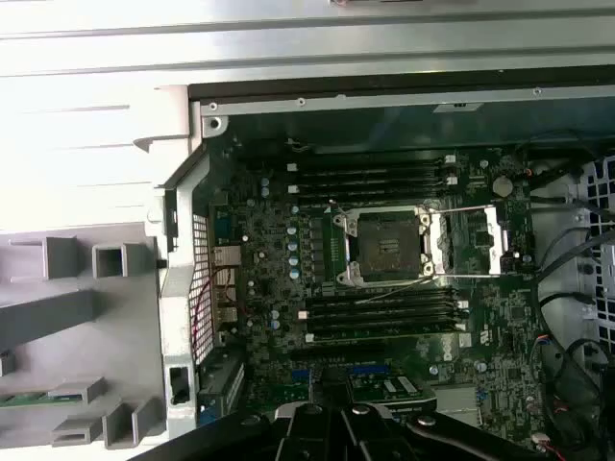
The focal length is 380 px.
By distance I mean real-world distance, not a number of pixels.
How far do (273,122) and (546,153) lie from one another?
0.985ft

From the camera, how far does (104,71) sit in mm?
384

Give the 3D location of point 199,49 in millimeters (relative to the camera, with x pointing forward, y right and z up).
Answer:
(386, -108, 189)

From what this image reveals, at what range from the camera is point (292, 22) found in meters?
0.39

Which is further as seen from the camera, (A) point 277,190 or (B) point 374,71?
(B) point 374,71

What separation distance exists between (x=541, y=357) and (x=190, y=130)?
37.4cm

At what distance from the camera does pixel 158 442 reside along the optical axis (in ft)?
1.20

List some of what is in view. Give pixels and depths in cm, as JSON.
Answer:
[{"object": "dark socket", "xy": [384, 248], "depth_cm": 36.3}]

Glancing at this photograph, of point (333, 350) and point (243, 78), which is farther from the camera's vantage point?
point (243, 78)

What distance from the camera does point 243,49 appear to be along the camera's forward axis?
0.39 metres

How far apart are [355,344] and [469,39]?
1.089ft

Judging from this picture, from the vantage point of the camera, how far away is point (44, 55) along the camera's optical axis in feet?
1.25

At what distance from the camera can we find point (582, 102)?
230 mm

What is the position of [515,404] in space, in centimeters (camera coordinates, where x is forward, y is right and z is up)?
(36.3, 20.2, -16.4)

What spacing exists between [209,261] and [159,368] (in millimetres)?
133

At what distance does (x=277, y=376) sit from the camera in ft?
1.18

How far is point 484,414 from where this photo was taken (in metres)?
0.36
